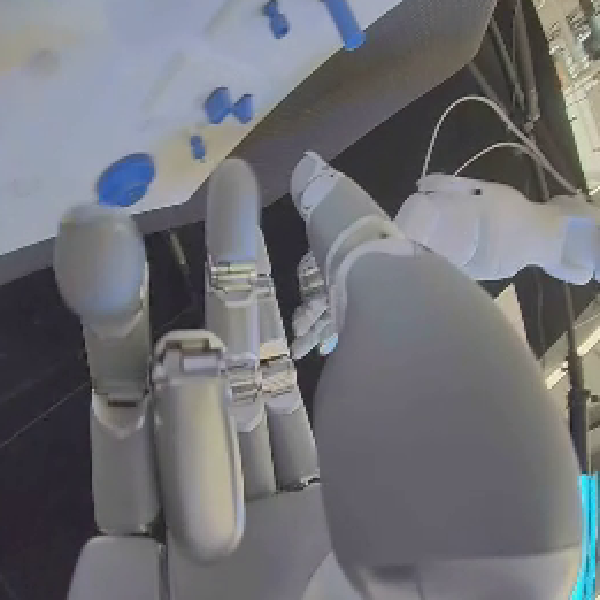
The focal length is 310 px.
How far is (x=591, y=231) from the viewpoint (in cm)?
35.3

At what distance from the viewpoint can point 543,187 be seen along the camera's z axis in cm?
54.6

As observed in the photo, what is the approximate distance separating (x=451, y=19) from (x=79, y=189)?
469mm

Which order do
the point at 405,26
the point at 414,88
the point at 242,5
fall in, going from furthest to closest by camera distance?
the point at 414,88
the point at 405,26
the point at 242,5

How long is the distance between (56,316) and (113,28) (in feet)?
2.65

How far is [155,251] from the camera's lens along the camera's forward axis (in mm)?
938

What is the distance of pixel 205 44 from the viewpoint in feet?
0.62

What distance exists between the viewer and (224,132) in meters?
0.33

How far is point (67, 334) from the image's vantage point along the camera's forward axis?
720 millimetres

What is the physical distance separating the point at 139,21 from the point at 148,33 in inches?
0.47

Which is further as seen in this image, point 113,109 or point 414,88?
point 414,88

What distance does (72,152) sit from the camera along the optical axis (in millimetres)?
198

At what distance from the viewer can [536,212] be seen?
0.37 m

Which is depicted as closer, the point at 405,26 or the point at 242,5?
the point at 242,5

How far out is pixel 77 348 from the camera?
0.73 m

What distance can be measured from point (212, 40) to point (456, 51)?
1.531ft

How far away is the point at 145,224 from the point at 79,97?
0.927 ft

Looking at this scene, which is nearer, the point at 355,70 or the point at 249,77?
the point at 249,77

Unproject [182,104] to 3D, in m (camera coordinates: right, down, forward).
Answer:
(-0.102, -0.133, 0.238)

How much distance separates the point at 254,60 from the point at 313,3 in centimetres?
6.4

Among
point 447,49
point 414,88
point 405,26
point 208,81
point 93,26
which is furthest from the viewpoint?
point 414,88

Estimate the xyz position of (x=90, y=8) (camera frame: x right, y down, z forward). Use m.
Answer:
(-0.108, -0.117, 0.112)

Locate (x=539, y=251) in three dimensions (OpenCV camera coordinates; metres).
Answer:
(0.346, -0.058, 0.368)
